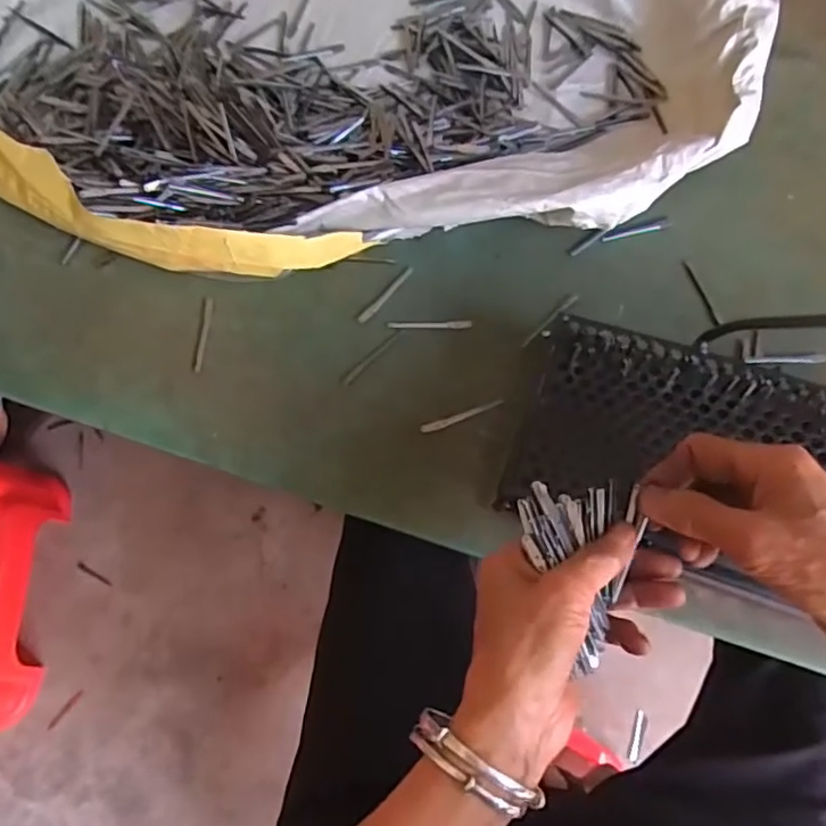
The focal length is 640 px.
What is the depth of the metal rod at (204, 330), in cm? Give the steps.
Opposite edges: (209, 297), (196, 373)
Physical size ~ 6.2 cm
Size in pixels = sqrt((209 - 196)**2 + (373 - 297)**2) = 77 px
Depth = focal length * physical size / size in pixels = 640 * 6.2 / 77 = 51.5 cm
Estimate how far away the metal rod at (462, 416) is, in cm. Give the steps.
Opposite edges: (419, 431), (504, 402)
Physical size ~ 6.9 cm
Size in pixels = sqrt((504 - 419)**2 + (431 - 402)**2) = 90 px
Depth = focal length * physical size / size in pixels = 640 * 6.9 / 90 = 49.1 cm
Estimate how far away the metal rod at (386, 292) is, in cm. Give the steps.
Opposite edges: (411, 267), (358, 322)
Physical size ~ 6.4 cm
Size in pixels = sqrt((411 - 358)**2 + (322 - 267)**2) = 76 px
Depth = focal length * physical size / size in pixels = 640 * 6.4 / 76 = 53.9 cm
